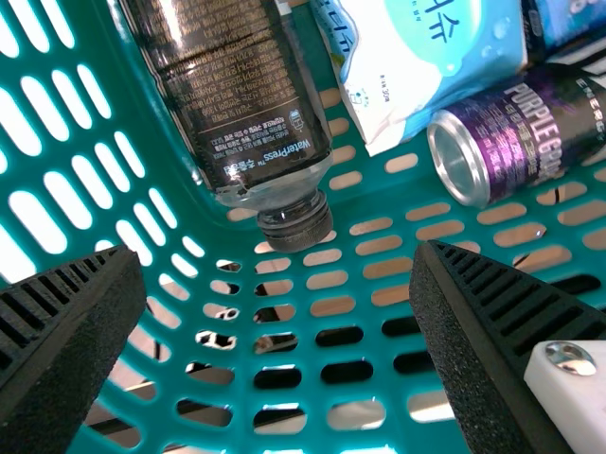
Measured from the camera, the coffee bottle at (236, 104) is 148 mm away.
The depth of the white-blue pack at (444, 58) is 168 mm.
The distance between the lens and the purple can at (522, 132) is 169 mm.
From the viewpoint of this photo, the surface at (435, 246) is 110 mm away.
